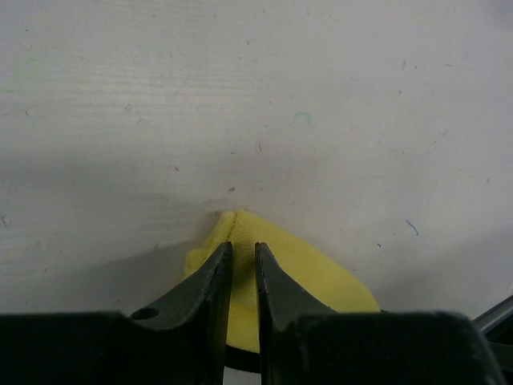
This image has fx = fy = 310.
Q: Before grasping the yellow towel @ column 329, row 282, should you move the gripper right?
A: yes
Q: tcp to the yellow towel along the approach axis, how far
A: about 8 millimetres
